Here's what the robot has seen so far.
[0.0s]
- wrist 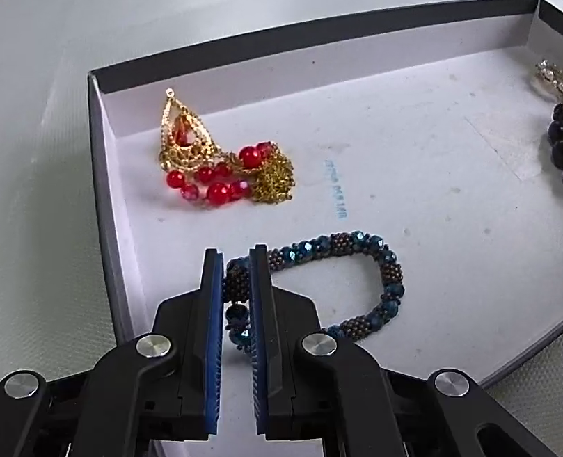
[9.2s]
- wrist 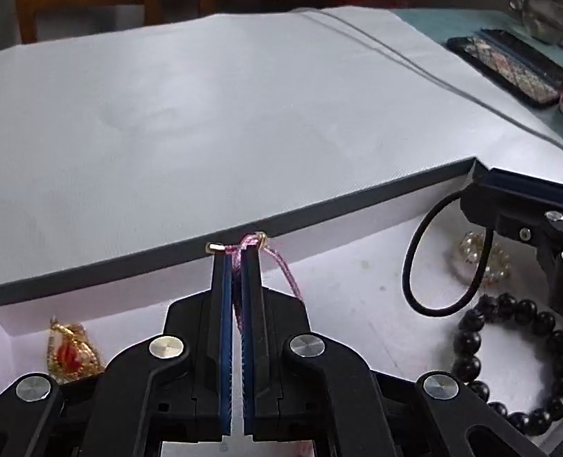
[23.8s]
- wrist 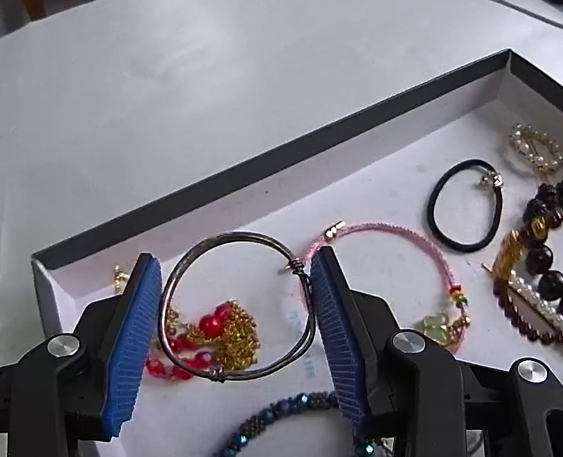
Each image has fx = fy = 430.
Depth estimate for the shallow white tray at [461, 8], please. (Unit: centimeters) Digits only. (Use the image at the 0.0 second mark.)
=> 21.3
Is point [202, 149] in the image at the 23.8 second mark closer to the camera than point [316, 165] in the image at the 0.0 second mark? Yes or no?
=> No.
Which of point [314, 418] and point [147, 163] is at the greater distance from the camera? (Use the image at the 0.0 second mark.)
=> point [147, 163]
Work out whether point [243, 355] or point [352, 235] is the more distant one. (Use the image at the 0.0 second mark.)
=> point [352, 235]
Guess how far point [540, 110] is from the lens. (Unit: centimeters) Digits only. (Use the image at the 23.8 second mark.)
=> 23.0
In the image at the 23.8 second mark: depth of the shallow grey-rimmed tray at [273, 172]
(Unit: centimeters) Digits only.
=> 19.2
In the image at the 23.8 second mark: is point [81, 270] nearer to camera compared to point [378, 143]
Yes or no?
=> Yes.
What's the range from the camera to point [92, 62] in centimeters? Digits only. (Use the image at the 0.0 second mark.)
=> 23.8
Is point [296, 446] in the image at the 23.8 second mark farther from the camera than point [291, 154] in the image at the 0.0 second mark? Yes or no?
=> No.
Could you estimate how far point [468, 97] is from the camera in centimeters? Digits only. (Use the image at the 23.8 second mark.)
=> 23.7
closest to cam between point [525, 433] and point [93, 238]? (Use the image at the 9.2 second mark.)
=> point [525, 433]
